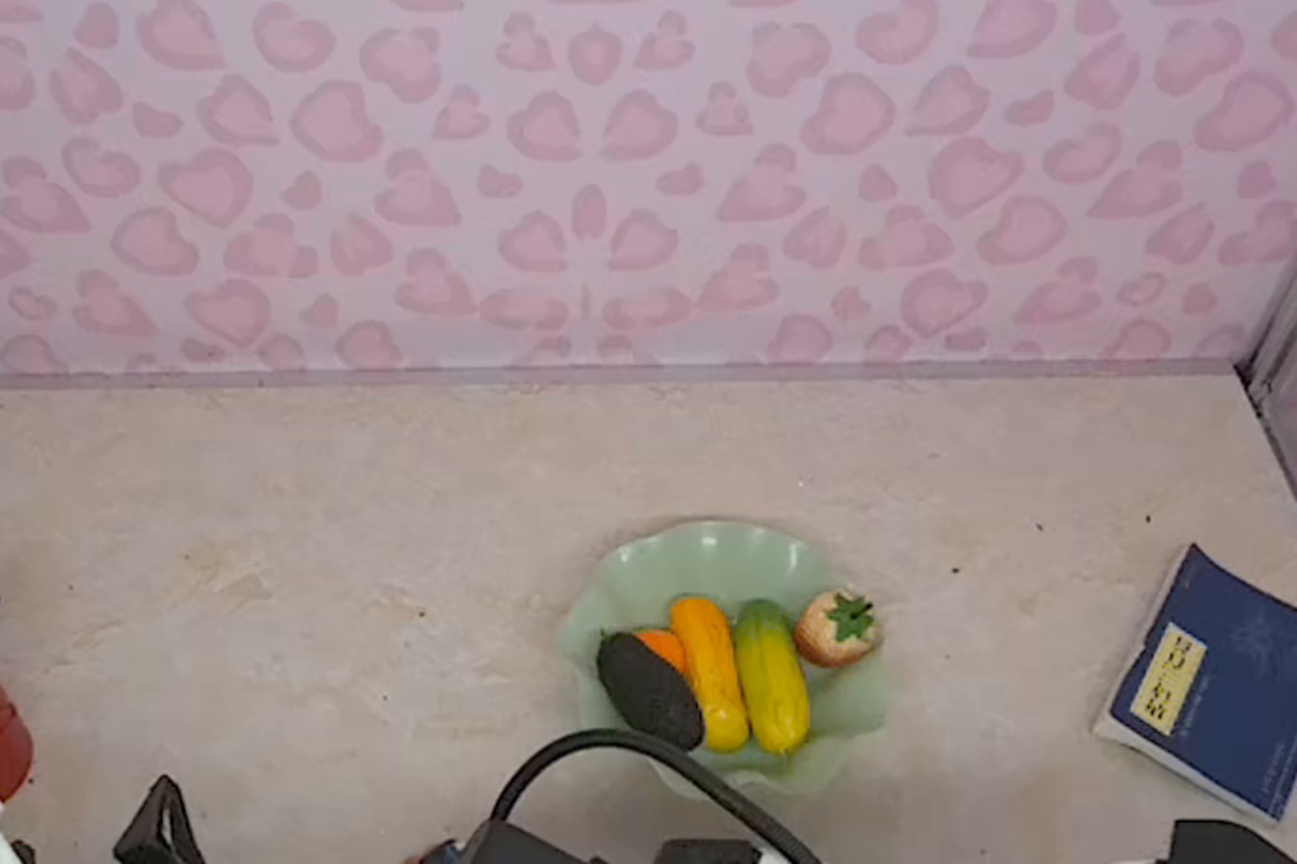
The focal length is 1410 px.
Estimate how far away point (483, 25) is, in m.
1.020
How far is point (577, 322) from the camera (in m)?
1.235
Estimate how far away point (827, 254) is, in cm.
117.5
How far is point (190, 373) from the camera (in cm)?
126.3
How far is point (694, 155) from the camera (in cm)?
110.6
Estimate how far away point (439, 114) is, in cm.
107.4
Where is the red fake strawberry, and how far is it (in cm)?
(838, 626), 96.4 cm
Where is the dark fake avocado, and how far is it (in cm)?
(632, 672), 99.0 cm
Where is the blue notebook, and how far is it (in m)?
(1229, 677), 1.025 m
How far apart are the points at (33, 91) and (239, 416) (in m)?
0.310
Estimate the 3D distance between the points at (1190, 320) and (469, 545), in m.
0.666
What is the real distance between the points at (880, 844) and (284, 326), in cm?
65.1
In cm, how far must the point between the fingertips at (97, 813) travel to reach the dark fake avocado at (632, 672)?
39.5
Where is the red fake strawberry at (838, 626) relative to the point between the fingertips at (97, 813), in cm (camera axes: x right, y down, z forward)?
43.8, -7.7, 22.8
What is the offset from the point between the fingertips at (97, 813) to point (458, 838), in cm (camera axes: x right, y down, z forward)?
17.9, 6.7, 22.5
